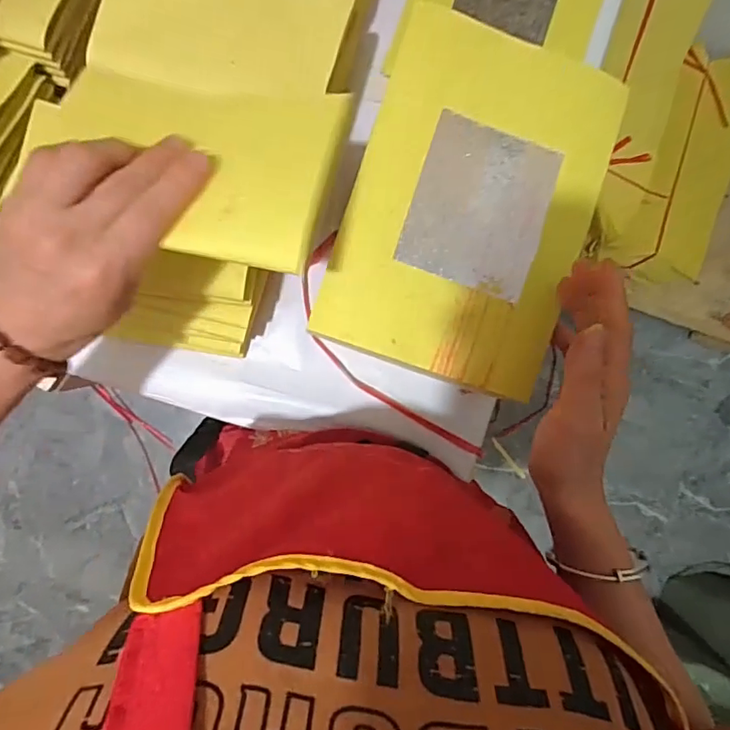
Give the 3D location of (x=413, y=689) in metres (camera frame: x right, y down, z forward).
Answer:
(0.016, 0.106, 0.171)

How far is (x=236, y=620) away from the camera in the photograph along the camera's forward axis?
17.8 cm

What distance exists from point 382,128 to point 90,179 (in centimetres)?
18.5

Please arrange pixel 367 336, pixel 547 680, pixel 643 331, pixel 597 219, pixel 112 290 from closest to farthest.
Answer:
pixel 547 680, pixel 112 290, pixel 367 336, pixel 597 219, pixel 643 331

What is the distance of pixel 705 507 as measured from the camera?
4.863ft

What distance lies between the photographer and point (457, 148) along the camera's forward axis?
0.350m

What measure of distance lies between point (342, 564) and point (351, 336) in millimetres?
174

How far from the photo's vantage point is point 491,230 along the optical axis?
35.4cm

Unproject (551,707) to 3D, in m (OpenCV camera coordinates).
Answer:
(0.061, 0.112, 0.173)

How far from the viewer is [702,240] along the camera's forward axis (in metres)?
1.113

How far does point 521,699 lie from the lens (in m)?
0.175

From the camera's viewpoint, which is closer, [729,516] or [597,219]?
[597,219]

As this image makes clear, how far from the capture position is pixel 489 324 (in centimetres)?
35.4

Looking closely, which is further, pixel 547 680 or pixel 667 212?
pixel 667 212

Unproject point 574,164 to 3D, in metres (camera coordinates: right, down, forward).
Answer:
(0.144, -0.138, 0.363)

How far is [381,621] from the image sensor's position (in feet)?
0.620

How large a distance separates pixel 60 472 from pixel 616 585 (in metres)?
1.343

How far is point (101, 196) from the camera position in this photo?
0.244 m

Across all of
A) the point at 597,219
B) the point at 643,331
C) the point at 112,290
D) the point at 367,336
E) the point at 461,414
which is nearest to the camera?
the point at 112,290

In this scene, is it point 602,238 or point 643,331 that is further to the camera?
point 643,331

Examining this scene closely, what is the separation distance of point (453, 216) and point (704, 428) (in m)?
1.442

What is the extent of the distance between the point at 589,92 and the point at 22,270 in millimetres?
363

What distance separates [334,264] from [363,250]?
0.022 meters
